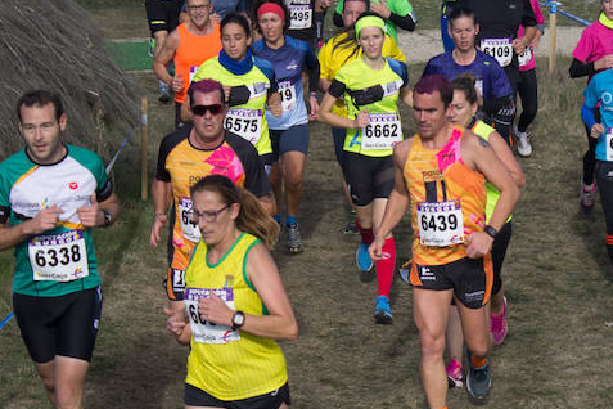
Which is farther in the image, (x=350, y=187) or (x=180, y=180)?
(x=350, y=187)

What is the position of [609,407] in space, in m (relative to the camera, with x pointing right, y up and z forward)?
(1.91, -1.28, 8.50)

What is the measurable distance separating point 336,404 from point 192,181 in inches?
75.1

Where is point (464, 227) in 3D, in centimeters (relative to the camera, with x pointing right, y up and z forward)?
(88, -13, 760)

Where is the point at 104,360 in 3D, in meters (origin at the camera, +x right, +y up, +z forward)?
(-1.41, -1.09, 9.50)

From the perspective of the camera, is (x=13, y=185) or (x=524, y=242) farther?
(x=524, y=242)

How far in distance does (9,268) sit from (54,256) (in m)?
4.48

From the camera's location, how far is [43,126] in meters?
6.63

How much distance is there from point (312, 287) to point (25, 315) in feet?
14.4

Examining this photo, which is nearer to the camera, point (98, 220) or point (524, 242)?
point (98, 220)

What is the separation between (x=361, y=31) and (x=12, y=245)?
3.92 meters

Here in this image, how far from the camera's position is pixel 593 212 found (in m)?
12.7

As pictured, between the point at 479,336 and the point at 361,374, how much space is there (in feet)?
4.66

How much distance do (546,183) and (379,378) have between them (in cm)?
495

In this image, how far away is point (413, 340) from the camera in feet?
32.4

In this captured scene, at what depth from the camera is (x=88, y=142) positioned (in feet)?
38.6

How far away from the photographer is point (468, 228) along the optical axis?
7629mm

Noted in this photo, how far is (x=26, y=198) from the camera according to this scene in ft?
22.2

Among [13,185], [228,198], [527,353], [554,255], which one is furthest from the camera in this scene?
[554,255]

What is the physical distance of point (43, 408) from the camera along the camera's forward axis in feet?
28.2

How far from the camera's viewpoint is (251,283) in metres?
5.80

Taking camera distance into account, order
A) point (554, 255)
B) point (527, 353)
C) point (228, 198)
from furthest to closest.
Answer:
1. point (554, 255)
2. point (527, 353)
3. point (228, 198)

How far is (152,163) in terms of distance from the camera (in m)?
13.8
